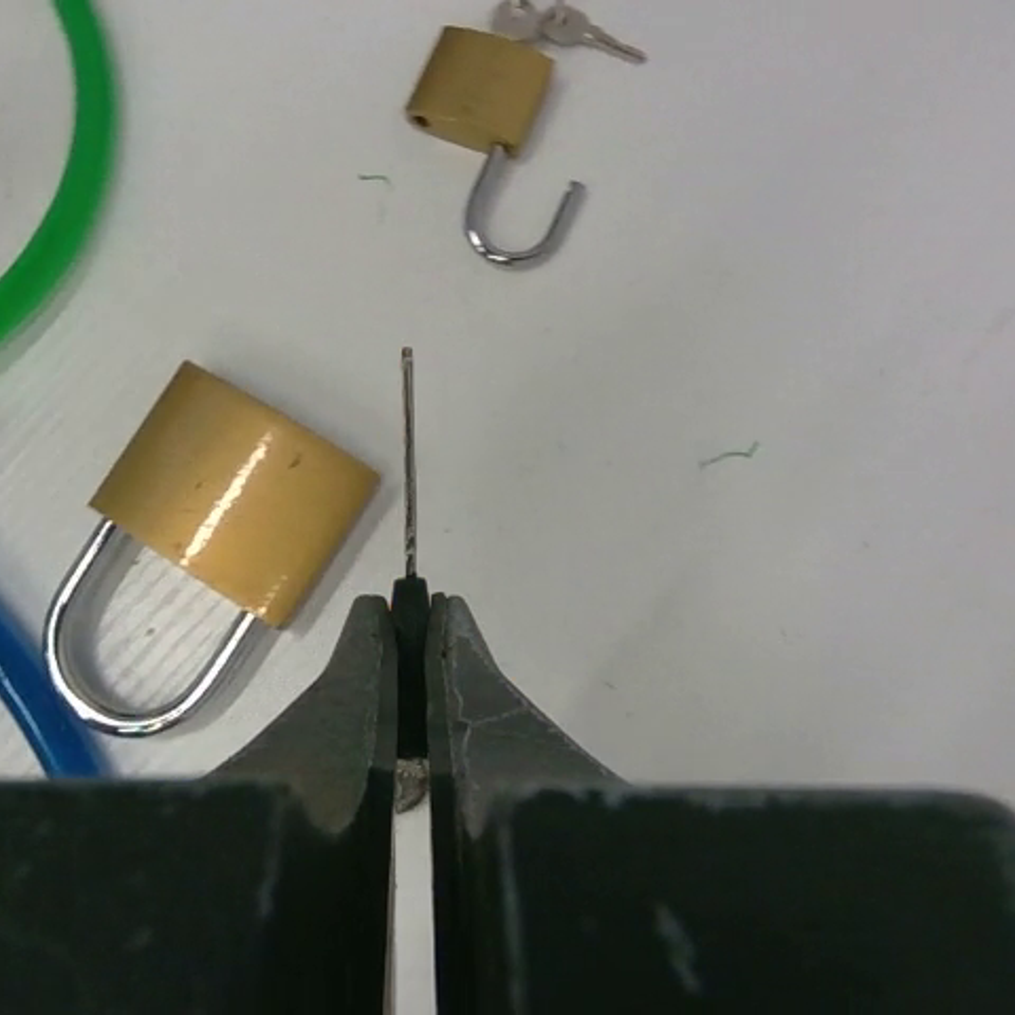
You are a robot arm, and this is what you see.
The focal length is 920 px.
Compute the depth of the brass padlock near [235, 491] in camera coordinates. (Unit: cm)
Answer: 24.7
